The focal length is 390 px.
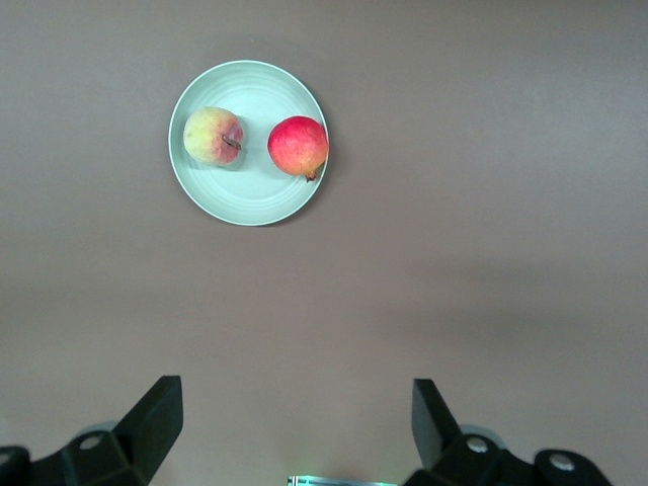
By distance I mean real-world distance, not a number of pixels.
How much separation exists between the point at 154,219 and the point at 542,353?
0.655 m

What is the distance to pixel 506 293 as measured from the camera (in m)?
0.612

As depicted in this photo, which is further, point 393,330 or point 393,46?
point 393,330

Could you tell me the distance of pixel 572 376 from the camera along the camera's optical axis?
2.083 ft

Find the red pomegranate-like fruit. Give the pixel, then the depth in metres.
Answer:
[298, 145], 0.505 metres

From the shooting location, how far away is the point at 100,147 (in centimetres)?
58.8

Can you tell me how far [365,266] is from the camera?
0.611 metres

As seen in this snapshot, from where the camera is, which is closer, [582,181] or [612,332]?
[582,181]

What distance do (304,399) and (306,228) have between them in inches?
11.57

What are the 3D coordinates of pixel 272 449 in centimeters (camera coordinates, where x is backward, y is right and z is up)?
(-68.4, -9.4, -35.9)

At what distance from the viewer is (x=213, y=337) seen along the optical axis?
64.6 cm

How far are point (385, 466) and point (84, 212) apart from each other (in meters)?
0.657

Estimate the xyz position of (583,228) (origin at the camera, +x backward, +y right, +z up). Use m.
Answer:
(-0.588, 0.389, 0.025)

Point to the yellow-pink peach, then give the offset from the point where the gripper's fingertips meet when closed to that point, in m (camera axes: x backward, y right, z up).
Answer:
[213, 135], offset (-0.348, -0.138, 0.203)

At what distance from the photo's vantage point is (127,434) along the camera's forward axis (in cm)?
11.3

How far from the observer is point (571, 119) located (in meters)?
0.555

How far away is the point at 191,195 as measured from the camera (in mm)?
572

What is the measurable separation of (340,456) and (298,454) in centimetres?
7.5

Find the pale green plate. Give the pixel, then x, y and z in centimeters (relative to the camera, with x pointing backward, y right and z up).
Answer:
(253, 200), at (-59.1, -11.0, 6.6)

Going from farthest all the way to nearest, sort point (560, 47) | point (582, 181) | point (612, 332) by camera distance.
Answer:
point (612, 332)
point (582, 181)
point (560, 47)
